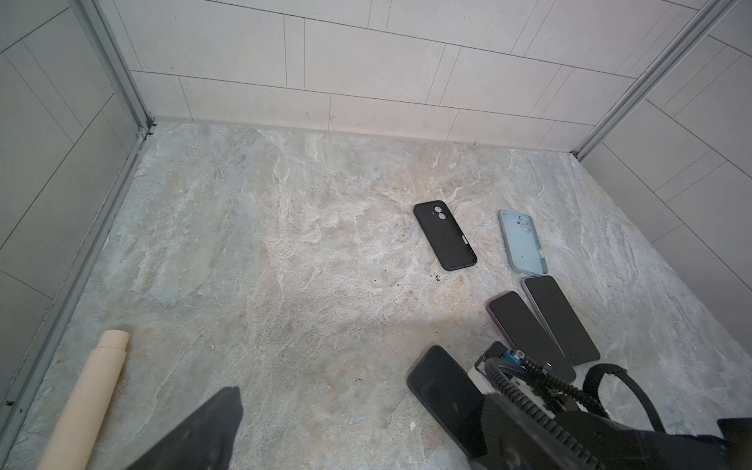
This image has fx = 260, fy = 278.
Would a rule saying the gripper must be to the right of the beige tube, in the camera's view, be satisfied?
Yes.
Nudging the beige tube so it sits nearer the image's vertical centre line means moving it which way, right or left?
Right.
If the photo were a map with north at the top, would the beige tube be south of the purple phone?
Yes.
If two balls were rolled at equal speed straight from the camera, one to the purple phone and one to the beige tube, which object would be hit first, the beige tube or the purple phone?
The beige tube.
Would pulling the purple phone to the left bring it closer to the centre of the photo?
Yes.
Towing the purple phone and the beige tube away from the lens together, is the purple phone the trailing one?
No.
